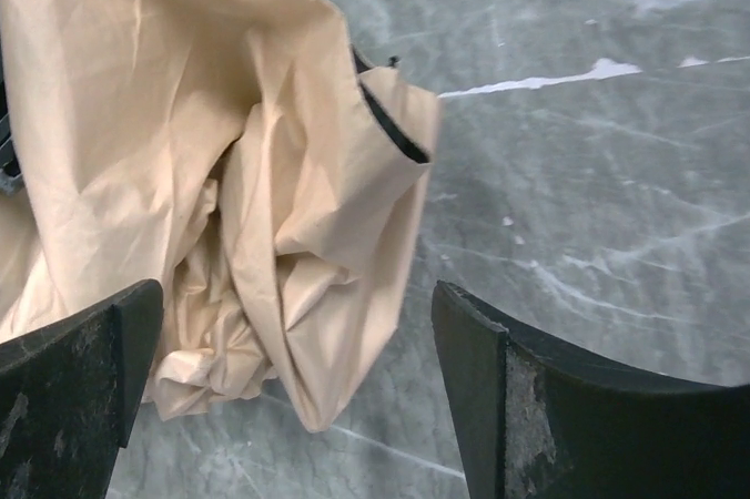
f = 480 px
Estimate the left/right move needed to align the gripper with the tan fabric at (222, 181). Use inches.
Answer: About 1.1 in to the left.
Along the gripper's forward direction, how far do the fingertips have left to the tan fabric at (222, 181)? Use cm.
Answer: About 4.4 cm, forward only.
